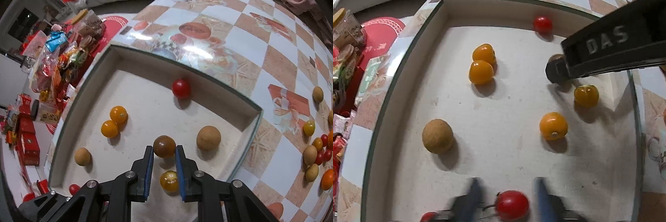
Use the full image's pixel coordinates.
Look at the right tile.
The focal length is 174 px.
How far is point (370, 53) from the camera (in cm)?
39.8
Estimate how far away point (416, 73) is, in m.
0.148
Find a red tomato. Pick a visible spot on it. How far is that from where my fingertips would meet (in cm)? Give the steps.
Where the fingertips would meet: pixel (508, 182), depth ≈ 13.1 cm
Red tomato: pixel (512, 204), depth ≈ 10.8 cm
Ahead = object depth - fingertip depth = 10.8 - 13.1 = -2.3 cm
Right of the fingertips ≈ 0.3 cm
Down from the fingertips ≈ 1.0 cm
Distance = sqrt(ahead^2 + right^2 + down^2) = sqrt((-2.3)^2 + 0.3^2 + 1.0^2) = 2.5 cm
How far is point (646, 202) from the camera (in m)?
0.134
